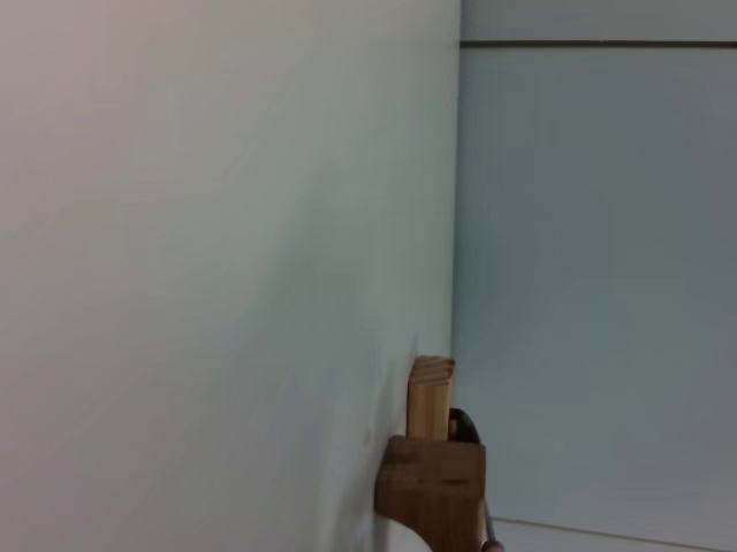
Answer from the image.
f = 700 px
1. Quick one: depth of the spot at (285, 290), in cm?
Around 10.1 cm.
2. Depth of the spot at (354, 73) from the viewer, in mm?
Around 138 mm.
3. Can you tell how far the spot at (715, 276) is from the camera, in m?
Around 0.454 m.
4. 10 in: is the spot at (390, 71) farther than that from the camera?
Nope.
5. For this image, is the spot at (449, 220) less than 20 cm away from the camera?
Nope.
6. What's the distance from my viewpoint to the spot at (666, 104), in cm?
Around 41.4 cm.
